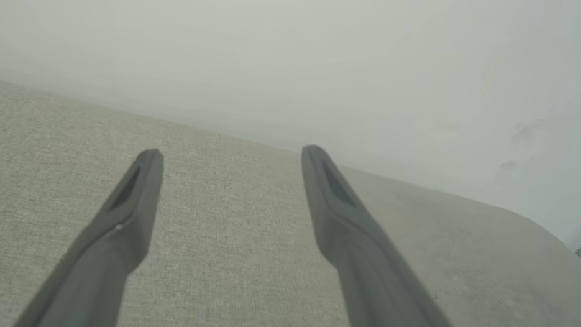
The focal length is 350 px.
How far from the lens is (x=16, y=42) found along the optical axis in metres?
0.462

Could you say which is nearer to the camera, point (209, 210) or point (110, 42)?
point (209, 210)

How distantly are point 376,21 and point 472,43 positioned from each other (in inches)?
7.70

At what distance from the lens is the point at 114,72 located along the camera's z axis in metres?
0.521

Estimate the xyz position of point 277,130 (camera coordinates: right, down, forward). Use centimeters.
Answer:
(-2.5, -6.2, 65.2)

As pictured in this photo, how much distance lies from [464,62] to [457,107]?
9.2cm

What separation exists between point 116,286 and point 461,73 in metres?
0.724

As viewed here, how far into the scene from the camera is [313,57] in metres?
0.585

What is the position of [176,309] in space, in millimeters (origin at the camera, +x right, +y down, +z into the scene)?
(-74, 94, 226)

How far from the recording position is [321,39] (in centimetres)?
57.0

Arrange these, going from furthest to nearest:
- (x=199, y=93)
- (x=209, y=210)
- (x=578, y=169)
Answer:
1. (x=578, y=169)
2. (x=199, y=93)
3. (x=209, y=210)

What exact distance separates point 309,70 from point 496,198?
0.605 meters

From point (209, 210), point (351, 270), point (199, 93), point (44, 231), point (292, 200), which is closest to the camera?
point (351, 270)

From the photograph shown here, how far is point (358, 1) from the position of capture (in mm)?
548

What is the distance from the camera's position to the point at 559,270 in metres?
0.527

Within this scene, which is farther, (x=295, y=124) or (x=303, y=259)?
(x=295, y=124)

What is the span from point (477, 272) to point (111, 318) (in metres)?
0.433

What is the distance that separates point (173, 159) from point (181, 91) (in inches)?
9.88

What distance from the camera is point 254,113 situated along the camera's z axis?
0.621 metres

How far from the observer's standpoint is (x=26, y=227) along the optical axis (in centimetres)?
22.1

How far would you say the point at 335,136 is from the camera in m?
0.690

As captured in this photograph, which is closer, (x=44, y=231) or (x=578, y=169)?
(x=44, y=231)

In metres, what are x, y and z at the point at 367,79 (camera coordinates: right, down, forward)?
(0.136, -0.151, 0.634)
